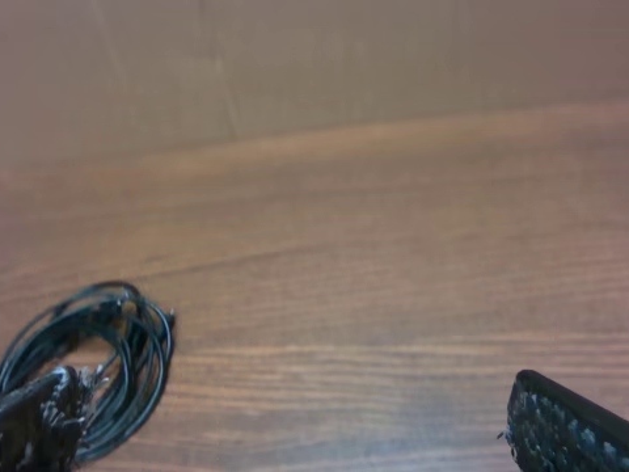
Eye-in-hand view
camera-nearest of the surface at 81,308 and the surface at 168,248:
the surface at 81,308
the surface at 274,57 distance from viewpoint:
22.1 inches
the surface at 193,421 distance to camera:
11.5 inches
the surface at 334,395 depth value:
11.5 inches
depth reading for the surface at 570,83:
22.3 inches
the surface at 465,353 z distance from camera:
12.0 inches
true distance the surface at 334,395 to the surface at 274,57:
17.5 inches
